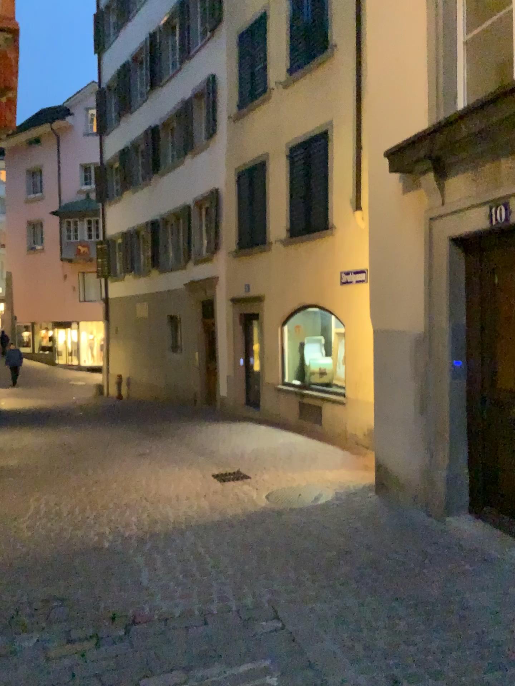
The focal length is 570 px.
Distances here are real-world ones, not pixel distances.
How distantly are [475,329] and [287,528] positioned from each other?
222 centimetres

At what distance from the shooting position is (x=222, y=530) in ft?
15.1

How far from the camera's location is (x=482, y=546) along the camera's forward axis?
13.3ft

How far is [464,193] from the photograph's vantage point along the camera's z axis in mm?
4406

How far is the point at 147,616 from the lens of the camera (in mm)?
3195

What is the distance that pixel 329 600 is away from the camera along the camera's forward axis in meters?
3.31

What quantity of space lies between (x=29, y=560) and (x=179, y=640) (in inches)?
67.3

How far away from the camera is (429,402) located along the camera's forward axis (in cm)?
490

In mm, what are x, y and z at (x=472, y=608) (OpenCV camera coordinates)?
(1183, 1497, 3135)

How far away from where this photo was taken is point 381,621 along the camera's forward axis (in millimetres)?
3027

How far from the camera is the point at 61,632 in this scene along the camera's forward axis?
3045mm

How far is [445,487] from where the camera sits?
4812mm

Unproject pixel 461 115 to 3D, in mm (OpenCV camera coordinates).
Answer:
(1449, -1559, 4043)

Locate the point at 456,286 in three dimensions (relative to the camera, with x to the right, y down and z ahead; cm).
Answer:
(163, -40, 468)
